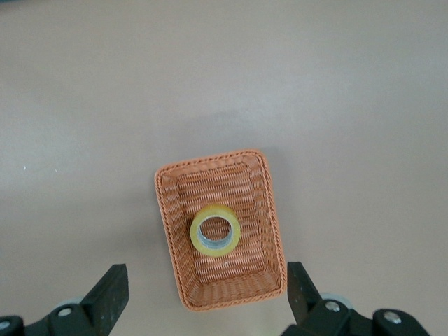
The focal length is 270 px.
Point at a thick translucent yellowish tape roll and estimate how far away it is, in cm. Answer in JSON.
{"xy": [207, 246], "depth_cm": 61.0}
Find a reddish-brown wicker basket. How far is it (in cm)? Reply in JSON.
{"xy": [234, 178], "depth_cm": 63.3}
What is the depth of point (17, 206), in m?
0.640
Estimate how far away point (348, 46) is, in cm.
60.4
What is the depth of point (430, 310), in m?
0.670
